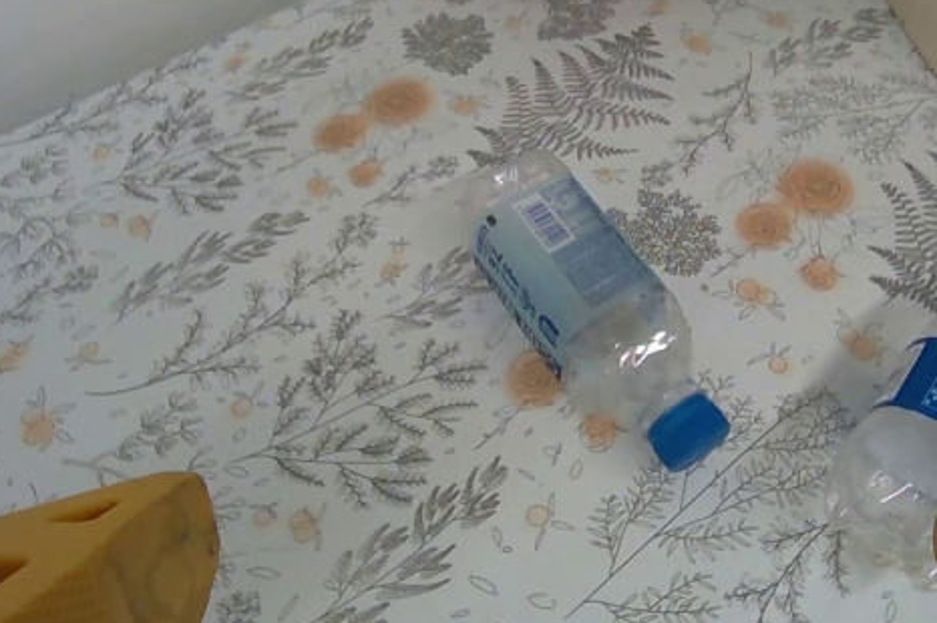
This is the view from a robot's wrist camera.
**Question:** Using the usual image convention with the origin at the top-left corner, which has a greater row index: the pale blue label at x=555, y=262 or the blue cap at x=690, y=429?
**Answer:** The blue cap

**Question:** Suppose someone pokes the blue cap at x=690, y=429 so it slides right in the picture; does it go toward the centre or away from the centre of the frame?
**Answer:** Away from the centre

